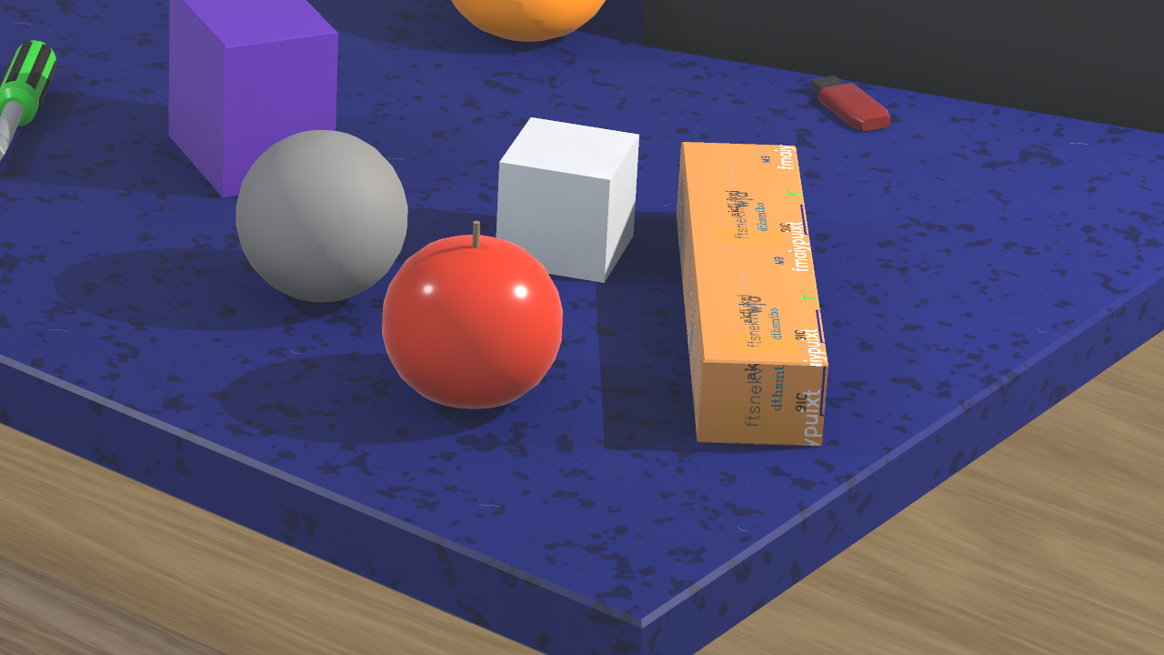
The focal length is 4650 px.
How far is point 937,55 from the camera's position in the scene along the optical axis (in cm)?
200.7

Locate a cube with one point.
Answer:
(569,196)

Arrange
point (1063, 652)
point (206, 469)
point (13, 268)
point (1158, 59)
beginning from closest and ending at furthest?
1. point (206, 469)
2. point (13, 268)
3. point (1158, 59)
4. point (1063, 652)

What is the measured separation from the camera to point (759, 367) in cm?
171.0

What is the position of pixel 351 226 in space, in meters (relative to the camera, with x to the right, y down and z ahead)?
(-0.088, -0.038, 1.773)

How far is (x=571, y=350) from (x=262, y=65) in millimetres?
189

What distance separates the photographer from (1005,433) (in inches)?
70.72

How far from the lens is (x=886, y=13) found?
2.006 m

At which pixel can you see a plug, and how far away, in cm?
[850,104], 198.5 cm

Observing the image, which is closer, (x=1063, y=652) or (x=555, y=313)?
(x=555, y=313)

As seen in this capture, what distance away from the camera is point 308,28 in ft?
6.163

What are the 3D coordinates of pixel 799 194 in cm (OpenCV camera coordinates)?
(8.6, -5.3, 183.9)

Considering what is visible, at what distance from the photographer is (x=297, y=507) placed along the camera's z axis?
5.542 feet

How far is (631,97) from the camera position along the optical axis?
78.65 inches

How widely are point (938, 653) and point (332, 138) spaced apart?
1213 millimetres

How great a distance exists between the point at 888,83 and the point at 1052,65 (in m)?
0.074

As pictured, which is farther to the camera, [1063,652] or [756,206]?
[1063,652]

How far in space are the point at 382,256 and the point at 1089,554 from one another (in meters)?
1.120

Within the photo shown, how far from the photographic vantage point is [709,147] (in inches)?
73.75
